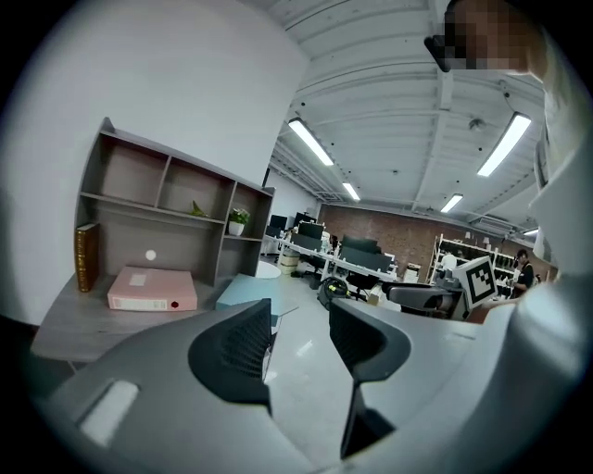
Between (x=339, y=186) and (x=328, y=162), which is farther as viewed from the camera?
(x=339, y=186)

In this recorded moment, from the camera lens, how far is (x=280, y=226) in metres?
3.54

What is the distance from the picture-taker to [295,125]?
61.54 inches

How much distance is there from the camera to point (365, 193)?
14.287 feet

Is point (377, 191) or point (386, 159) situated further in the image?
point (377, 191)

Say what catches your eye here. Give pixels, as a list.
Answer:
- pink binder [151, 290]
- brown book [86, 256]

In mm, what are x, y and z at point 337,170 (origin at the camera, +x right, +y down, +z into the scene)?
(1011, -1553, 3272)

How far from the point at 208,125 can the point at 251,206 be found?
522 millimetres

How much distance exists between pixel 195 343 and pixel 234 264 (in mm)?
906

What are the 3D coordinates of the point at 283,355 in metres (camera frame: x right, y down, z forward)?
(-0.118, 1.091, 0.994)

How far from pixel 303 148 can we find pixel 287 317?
310.0 centimetres

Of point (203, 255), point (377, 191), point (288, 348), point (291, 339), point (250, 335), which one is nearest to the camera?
point (250, 335)

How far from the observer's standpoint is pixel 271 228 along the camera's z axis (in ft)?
11.60

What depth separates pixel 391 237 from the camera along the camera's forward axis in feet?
14.46

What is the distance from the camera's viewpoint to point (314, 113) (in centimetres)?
172.4

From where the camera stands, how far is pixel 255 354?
6.9 cm

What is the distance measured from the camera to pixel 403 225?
13.832 ft

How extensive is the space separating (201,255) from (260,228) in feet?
1.22
